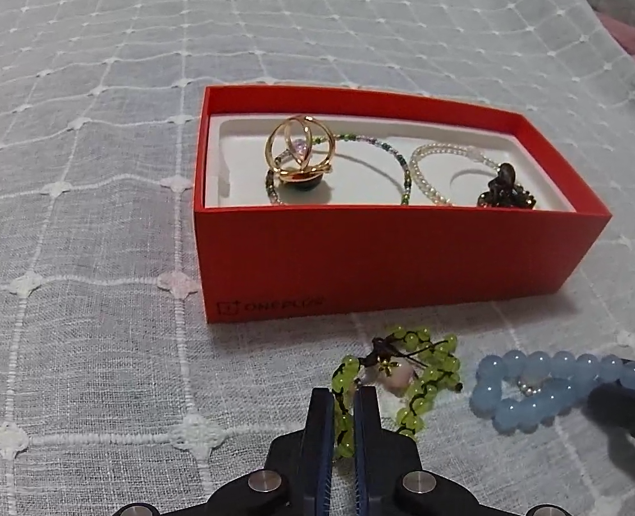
For the log: distance between point (29, 122) and point (93, 390)? I need it in millimetres.
Roughly 217 mm

Say the depth of point (550, 22). I need it in millimetres.
Roughly 475 mm

Judge whether point (22, 439) lies more than 60 mm away from the camera.
Yes

Is the camera closer to point (394, 326) than to point (254, 380)?
No

Can you estimate how far point (550, 22) is from point (22, 439)? I need it in millimetres.
Roughly 732 mm

Is point (93, 390) nearer to the camera than point (29, 122), or the other way round?
Point (93, 390)

